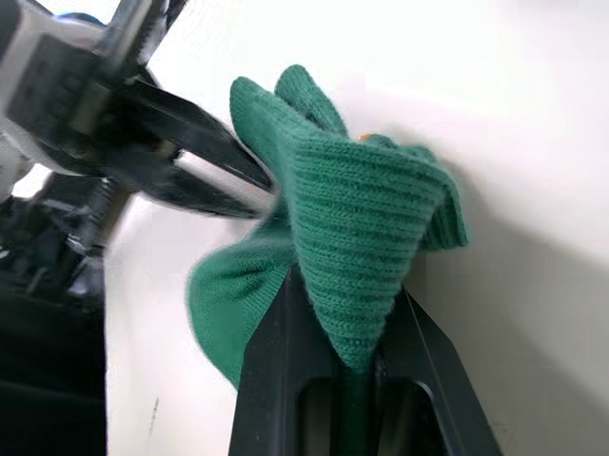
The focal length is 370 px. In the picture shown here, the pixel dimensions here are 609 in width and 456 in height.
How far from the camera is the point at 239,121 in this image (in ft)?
0.406

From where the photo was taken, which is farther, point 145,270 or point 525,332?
point 145,270

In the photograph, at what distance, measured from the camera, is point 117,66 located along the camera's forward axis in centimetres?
12.8

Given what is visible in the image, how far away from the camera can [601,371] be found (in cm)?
7.7

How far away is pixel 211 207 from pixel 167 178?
0.019m

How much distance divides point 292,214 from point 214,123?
7.7 centimetres

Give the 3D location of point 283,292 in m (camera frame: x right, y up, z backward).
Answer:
(-0.004, -0.013, -0.072)

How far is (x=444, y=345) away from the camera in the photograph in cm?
6.3

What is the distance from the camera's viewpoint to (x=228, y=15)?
14.80 inches

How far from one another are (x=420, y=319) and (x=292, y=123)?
4.9 cm

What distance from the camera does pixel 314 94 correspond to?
10.8cm

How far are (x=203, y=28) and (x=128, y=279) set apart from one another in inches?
12.02

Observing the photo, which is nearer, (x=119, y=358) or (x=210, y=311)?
(x=210, y=311)

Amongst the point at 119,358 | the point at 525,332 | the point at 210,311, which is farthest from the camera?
the point at 119,358

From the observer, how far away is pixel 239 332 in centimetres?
10.6

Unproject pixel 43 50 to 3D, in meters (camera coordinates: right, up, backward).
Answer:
(-0.087, 0.059, -0.123)

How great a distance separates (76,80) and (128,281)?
17.2 centimetres

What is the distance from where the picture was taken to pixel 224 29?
368mm

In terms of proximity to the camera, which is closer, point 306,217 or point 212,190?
point 306,217

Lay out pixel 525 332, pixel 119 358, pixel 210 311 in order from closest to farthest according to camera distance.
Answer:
1. pixel 525 332
2. pixel 210 311
3. pixel 119 358

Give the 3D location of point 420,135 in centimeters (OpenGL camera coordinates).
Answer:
(4.5, 3.5, -14.1)

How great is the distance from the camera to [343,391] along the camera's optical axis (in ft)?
0.199

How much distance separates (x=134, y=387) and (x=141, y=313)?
47mm
